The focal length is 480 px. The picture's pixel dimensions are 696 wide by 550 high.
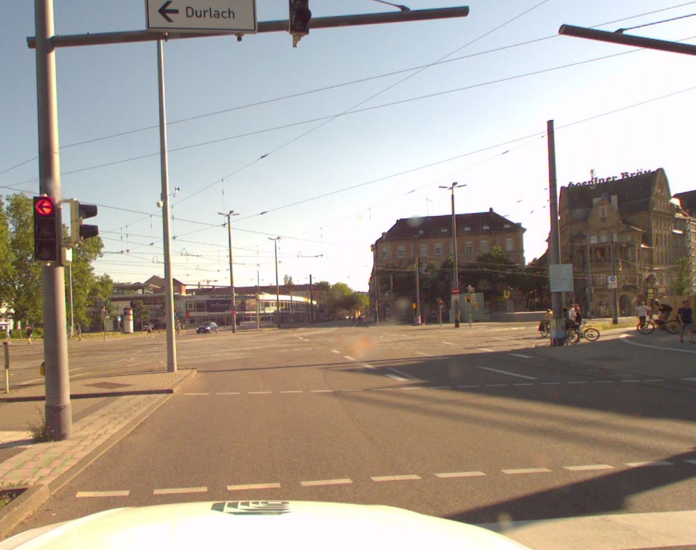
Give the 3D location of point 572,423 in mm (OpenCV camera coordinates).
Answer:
(3101, 2145, 7601)

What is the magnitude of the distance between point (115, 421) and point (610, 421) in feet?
24.4

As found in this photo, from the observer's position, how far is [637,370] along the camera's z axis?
15.4 metres

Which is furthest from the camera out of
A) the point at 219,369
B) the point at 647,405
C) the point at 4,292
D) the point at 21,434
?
the point at 4,292

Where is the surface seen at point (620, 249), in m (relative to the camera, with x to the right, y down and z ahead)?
(42.93, -3.68, 91.20)

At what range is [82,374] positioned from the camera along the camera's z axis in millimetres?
13127

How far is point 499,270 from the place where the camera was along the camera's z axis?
82499 mm

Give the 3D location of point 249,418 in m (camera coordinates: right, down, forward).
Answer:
(-1.60, 2.26, 7.34)

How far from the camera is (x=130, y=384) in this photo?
10169mm

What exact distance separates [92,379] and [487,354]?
49.5 feet

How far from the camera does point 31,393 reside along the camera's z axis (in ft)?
29.1

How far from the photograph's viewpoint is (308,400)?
9.16 meters

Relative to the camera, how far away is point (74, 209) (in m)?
5.80

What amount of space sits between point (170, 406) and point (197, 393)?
1726mm

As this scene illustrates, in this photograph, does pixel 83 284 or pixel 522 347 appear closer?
pixel 522 347

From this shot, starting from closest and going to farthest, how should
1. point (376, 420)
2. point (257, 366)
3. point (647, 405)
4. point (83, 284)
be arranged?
1. point (376, 420)
2. point (647, 405)
3. point (257, 366)
4. point (83, 284)

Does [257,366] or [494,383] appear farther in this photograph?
[257,366]

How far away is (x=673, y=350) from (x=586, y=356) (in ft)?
9.65

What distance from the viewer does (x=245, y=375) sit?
13.1m

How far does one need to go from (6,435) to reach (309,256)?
25.7 metres

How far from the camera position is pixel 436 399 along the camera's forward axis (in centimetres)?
958

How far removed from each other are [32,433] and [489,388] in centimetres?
922
